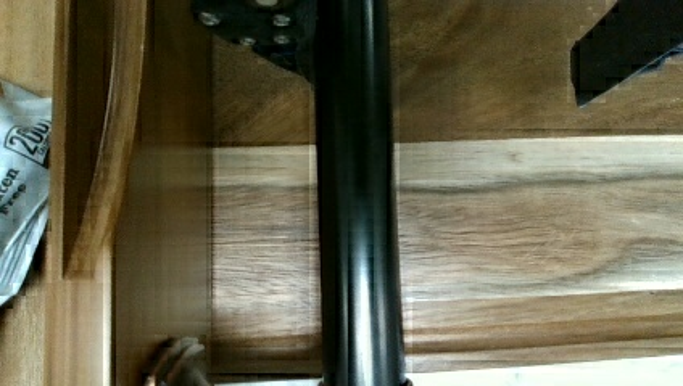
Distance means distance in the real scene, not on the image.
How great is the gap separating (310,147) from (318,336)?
0.073 meters

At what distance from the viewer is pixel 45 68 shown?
7.56 inches

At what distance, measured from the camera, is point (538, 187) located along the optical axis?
0.201 meters

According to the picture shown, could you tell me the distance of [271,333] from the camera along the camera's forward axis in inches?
7.37

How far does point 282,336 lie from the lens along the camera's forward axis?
0.614 feet

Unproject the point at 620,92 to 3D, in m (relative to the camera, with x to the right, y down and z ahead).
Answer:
(0.114, -0.040, 0.208)

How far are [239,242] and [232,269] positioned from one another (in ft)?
0.035

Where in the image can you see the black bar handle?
[355, 242]

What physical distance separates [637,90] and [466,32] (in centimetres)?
7.6

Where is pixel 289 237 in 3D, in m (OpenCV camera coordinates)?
(-0.023, 0.019, 0.191)

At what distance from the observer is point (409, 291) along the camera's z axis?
193 millimetres

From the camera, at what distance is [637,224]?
203mm

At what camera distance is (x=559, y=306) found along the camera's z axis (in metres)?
0.197

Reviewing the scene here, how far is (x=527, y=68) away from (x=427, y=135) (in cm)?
5.1

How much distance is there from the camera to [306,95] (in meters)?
0.198
